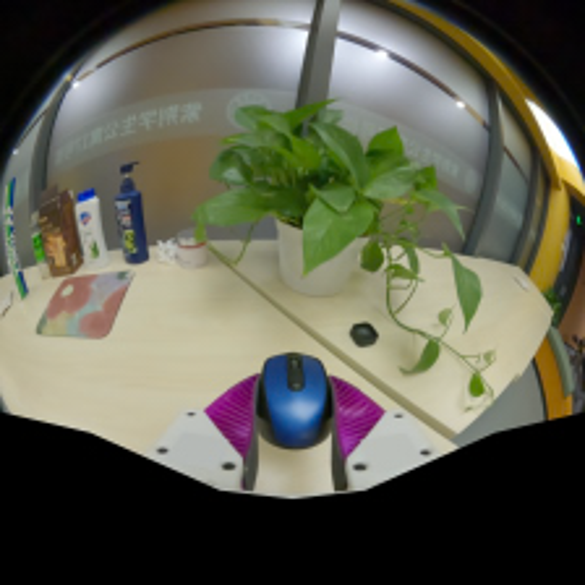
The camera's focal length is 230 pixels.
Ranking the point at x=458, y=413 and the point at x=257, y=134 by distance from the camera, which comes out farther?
the point at x=458, y=413
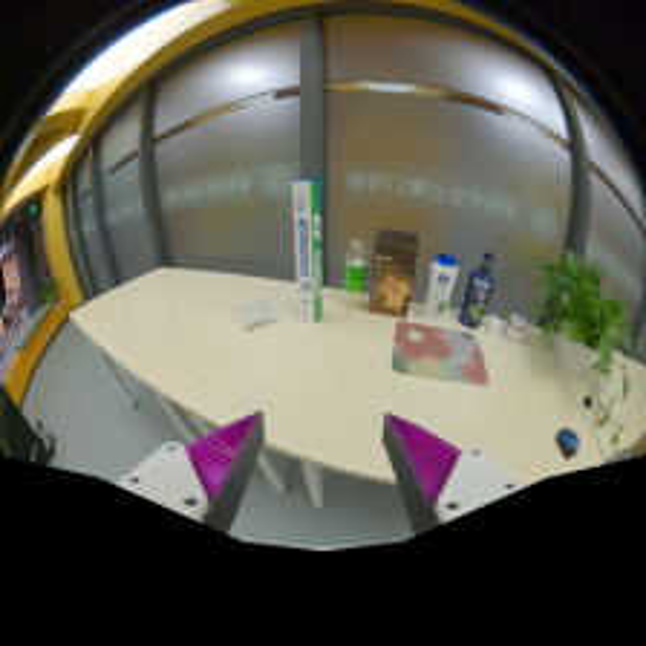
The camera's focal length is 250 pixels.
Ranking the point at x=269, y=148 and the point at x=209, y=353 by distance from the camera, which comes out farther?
the point at x=269, y=148
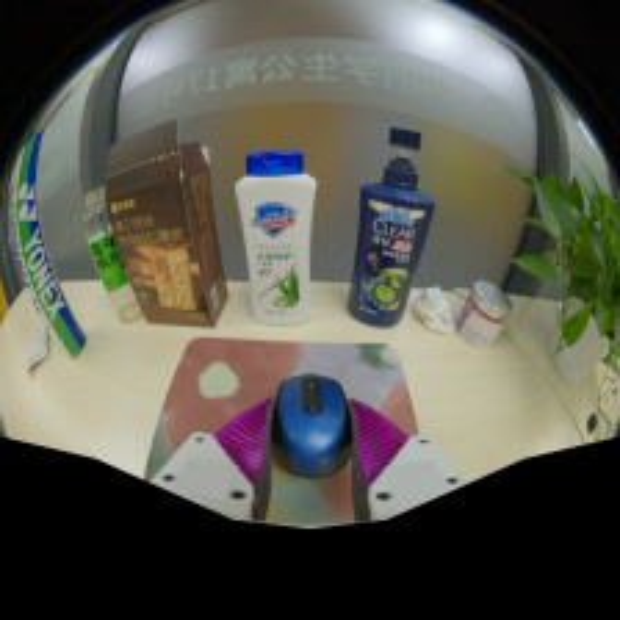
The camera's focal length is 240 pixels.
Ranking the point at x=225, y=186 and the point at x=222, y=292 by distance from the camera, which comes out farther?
the point at x=225, y=186
